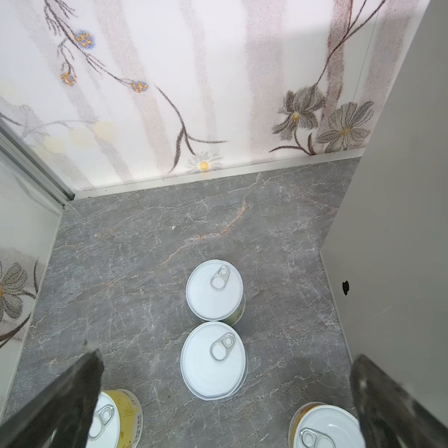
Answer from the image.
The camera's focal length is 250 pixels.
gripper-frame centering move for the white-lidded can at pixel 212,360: left by 1.0 cm and down by 17.3 cm
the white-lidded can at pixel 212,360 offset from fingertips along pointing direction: 12.7 cm
